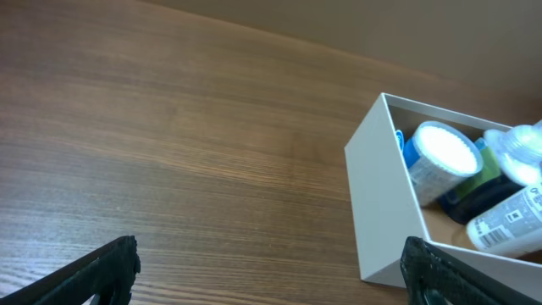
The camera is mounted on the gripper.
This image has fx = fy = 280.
What is the remaining forward travel for the fingers to reach the container at (379,199)?
157 millimetres.

Check whether the jar at (445,152) lies right of the TCP. Write 1 for yes and 0 for no.
1

My fingers vs the container at (379,199): how far apart, left to right?
109 millimetres to the right.

